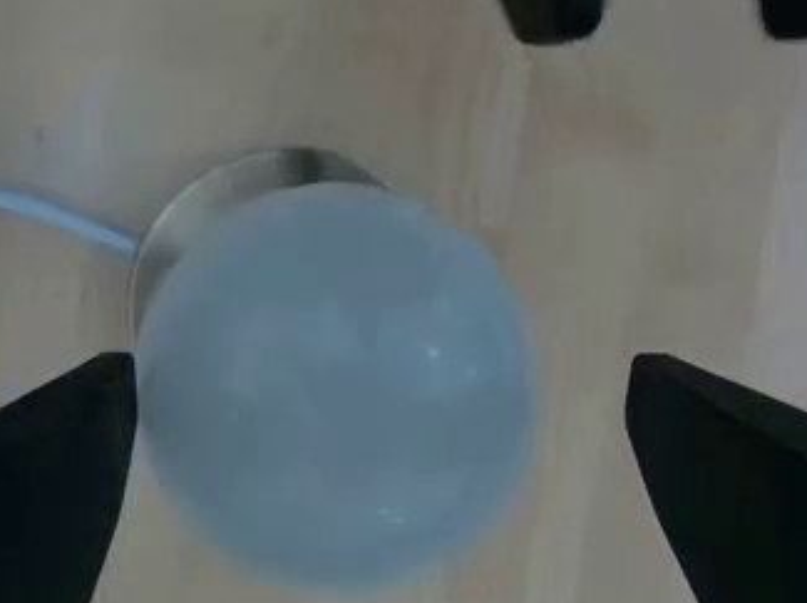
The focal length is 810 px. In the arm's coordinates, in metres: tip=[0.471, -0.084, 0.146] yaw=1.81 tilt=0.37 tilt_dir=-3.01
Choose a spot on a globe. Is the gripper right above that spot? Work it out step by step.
Globe: at (336, 388)
Spot straight below the gripper: (382, 378)
Offset right in the picture ≈ -0.006 m
Offset up in the picture ≈ -0.001 m
Picture right, in the arm's axes = (cos(yaw), sin(yaw)) = (cos(1.81), sin(1.81)) = (-0.237, 0.972)
Picture up, in the arm's axes = (-sin(yaw), cos(yaw)) = (-0.972, -0.237)
Move = offset right * picture right + offset up * picture up = -0.006 * (-0.237, 0.972) + (-0.001) * (-0.972, -0.237) = (0.002, -0.006) m
Target = tip + move = (0.471, -0.084) + (0.002, -0.006) = (0.473, -0.090) m
Distance to move = sqrt(0.002^2 + (-0.006)^2) = 0.006 m
Lined up (within 0.02 m)? 0.006 < 0.02, so yes
